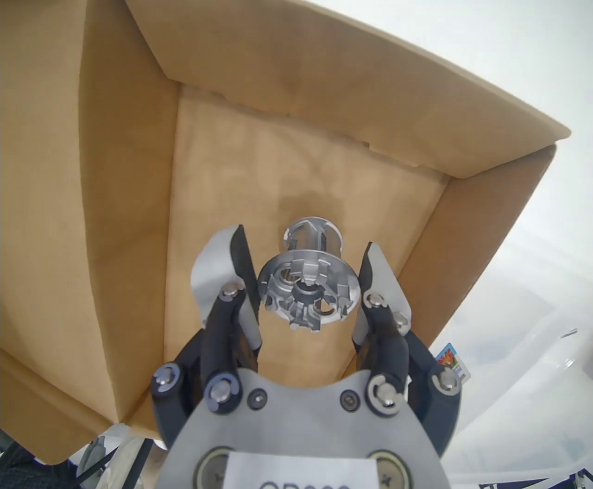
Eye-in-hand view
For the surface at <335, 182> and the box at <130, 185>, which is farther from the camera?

The surface at <335, 182>.

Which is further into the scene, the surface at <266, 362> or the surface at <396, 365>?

The surface at <266, 362>.

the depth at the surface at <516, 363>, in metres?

0.251 metres.

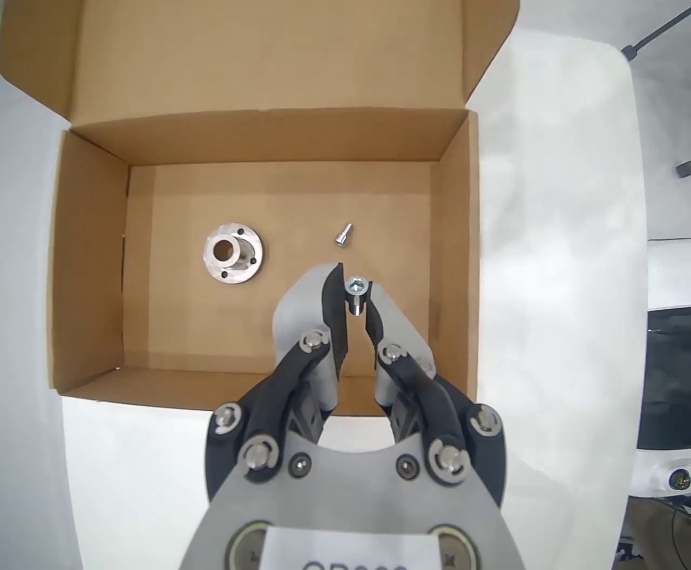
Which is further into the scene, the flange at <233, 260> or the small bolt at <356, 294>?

The flange.

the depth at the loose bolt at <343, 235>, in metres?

0.228 metres.

